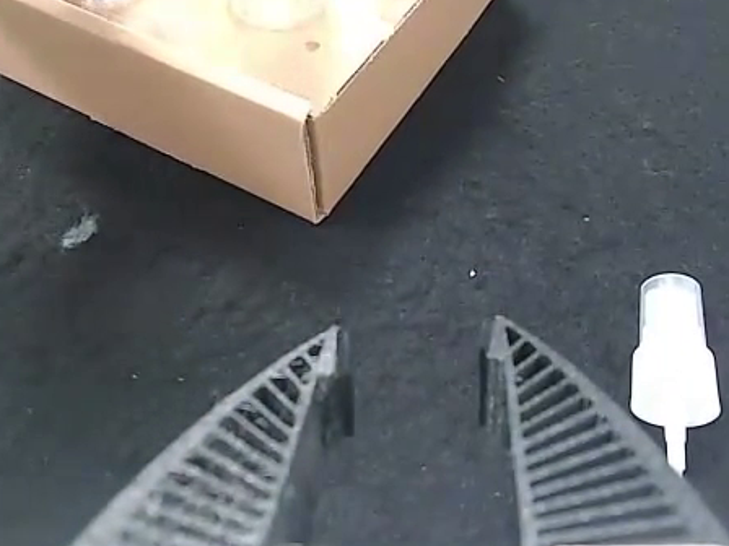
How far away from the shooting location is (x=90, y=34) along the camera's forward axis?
0.761 feet

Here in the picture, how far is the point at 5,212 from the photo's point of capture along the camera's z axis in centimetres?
25.9

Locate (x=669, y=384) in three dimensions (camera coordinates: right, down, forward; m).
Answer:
(0.083, 0.031, 0.198)

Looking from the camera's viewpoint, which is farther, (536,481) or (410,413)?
(410,413)

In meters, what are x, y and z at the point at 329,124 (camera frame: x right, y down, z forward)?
(-0.011, -0.045, 0.221)

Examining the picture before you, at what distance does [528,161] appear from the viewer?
0.26m

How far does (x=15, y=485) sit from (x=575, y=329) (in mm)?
166

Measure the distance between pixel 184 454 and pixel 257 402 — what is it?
14 millimetres

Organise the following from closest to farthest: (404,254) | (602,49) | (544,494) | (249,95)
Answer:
(544,494) → (249,95) → (404,254) → (602,49)

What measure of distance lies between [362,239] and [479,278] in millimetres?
41

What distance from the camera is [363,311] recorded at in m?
0.23

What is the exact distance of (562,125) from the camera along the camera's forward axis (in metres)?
0.27

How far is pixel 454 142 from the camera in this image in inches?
10.55

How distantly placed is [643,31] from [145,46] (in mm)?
197

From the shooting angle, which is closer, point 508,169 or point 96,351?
point 96,351

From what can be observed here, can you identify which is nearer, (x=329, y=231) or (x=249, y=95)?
(x=249, y=95)

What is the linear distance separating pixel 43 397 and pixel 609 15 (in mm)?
257

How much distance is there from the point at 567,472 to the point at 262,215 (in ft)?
0.57

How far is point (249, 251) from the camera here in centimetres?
24.6

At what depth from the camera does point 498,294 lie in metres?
0.23

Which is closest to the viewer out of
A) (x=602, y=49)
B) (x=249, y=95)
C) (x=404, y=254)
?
(x=249, y=95)

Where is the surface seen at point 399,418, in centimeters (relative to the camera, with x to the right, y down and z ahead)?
(1.0, 4.2, 21.4)

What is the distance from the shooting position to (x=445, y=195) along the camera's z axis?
10.05 inches
